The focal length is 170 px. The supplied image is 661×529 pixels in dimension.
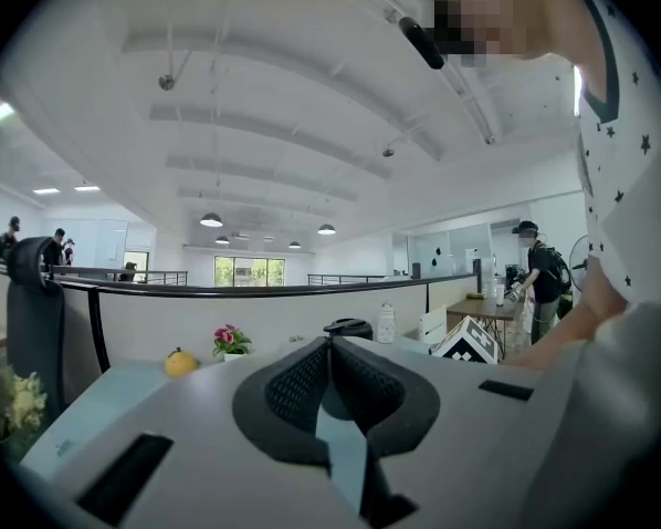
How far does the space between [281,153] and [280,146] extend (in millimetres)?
217

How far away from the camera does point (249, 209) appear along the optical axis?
214.97 inches

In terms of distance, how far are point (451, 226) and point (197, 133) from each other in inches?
261.01

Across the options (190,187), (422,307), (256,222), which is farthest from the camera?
(256,222)

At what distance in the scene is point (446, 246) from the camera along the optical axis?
4.548 metres

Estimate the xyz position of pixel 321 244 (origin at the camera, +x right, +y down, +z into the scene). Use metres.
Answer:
(-0.366, -0.799, 6.467)

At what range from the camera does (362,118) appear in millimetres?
2322

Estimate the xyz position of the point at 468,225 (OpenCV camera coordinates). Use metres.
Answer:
(3.945, -1.079, 3.946)

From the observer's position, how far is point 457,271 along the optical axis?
4.201 meters

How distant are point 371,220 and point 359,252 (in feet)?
3.672

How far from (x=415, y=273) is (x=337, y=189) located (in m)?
3.332

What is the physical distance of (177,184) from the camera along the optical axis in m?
3.380

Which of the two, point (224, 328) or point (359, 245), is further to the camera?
point (359, 245)

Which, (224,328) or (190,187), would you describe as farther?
(190,187)

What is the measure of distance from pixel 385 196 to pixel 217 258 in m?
5.893

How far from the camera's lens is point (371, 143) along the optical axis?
2.959 meters

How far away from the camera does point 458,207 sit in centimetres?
284.6

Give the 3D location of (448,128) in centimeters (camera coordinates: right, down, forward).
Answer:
(215.7, -242.1, 212.6)

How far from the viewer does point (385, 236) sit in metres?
4.659

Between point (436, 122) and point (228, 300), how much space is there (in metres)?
3.736

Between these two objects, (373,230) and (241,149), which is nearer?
(241,149)

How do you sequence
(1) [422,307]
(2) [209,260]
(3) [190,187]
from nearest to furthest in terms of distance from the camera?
(1) [422,307]
(3) [190,187]
(2) [209,260]

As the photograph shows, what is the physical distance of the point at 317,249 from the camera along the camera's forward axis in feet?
21.425
